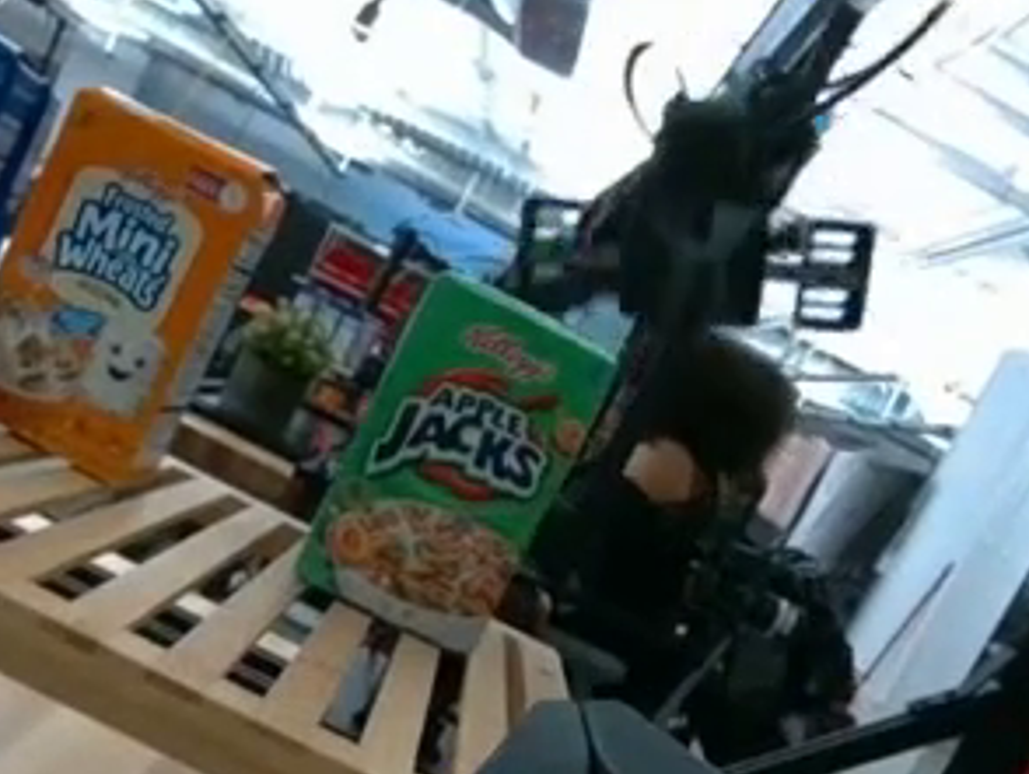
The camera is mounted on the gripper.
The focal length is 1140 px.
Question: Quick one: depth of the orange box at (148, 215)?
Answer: 397 mm.

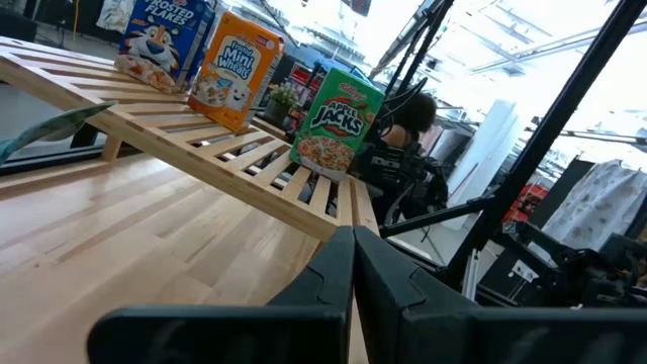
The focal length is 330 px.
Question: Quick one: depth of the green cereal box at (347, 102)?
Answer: 391 mm.

